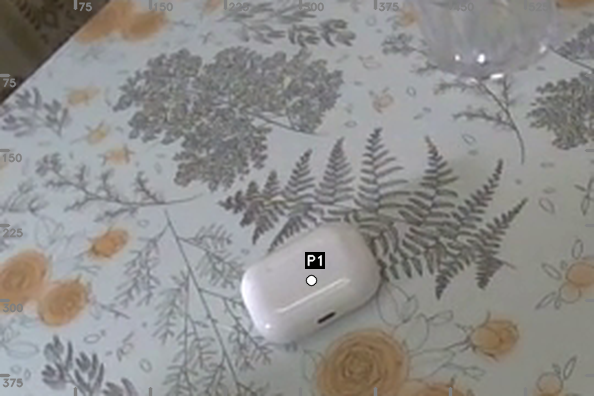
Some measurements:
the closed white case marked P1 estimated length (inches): 2.3
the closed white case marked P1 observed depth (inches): 14.4
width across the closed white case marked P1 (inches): 1.6
